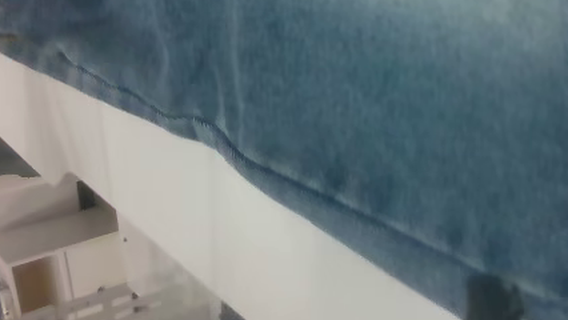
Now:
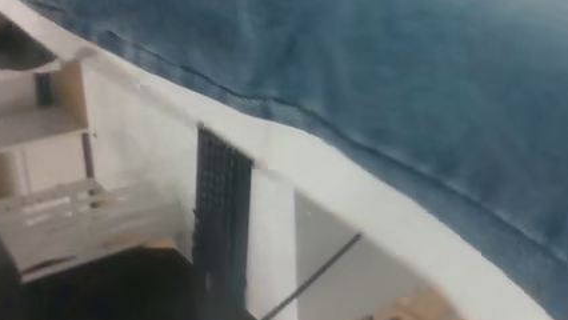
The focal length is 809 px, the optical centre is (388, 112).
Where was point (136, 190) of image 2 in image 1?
[165, 295]
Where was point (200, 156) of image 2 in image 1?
hidden
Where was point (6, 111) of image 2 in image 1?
[49, 215]
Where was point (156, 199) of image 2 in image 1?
[186, 303]
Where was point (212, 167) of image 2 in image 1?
hidden
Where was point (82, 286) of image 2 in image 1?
out of view
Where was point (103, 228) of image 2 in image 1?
out of view
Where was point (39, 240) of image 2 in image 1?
out of view
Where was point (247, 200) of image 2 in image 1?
hidden
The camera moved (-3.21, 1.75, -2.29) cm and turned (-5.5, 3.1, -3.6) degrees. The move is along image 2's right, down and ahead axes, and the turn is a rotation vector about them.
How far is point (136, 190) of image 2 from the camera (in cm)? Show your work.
In image 1: (165, 295)
Lens distortion: small
Without the rotation = (165, 295) rotated by (5.5, -3.1, 3.6) degrees = (112, 202)
Shift in x = 112 - 136 = -24 px
Pixels from centre = 112 - 388 = -276 px
Depth = (focal length * move right - pixels from centre * move ahead) / shift = (809 * (-3.21) - (-276) * (-2.29)) / (-24) = (-2596.89 - 632.04) / (-24) = -3228.93 / (-24) = 134.5 cm
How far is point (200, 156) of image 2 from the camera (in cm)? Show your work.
In image 1: hidden, so can't triangulate
Depth by eye: about 123.3 cm
